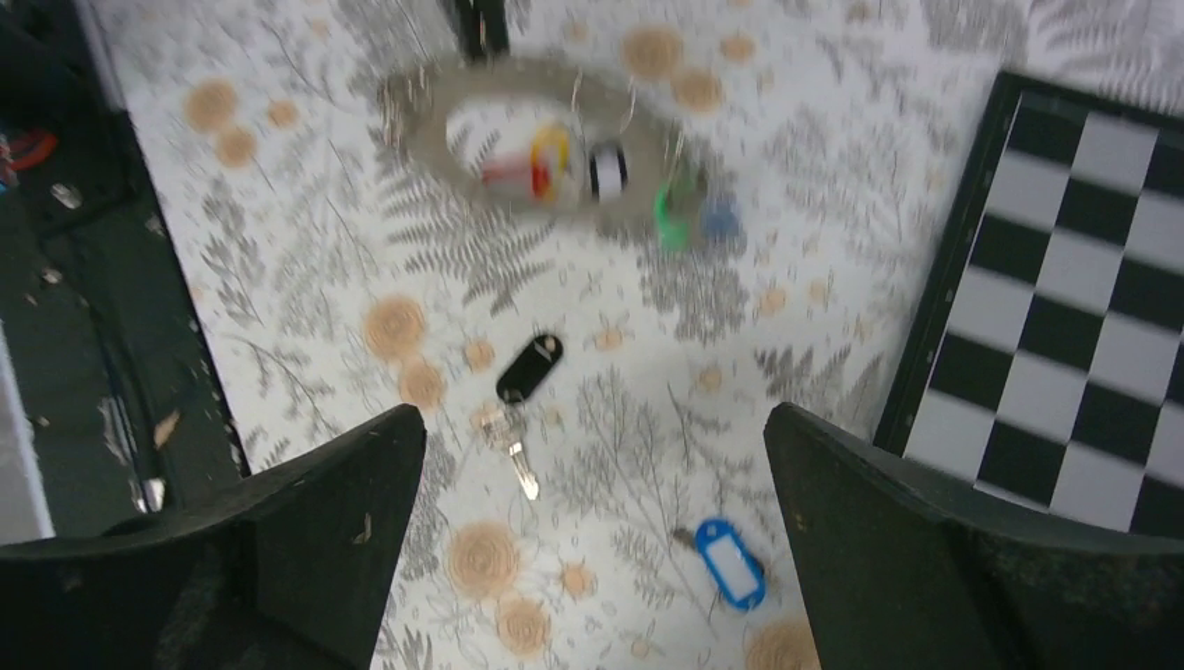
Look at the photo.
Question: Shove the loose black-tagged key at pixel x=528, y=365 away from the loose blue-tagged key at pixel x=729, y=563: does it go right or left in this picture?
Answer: Left

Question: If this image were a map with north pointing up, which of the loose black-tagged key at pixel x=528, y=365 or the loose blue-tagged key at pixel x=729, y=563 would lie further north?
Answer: The loose black-tagged key

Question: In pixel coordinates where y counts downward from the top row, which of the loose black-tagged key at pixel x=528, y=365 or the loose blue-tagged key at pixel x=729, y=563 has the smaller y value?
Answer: The loose black-tagged key

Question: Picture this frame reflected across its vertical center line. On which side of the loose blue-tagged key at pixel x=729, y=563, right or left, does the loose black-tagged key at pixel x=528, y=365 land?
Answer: Right

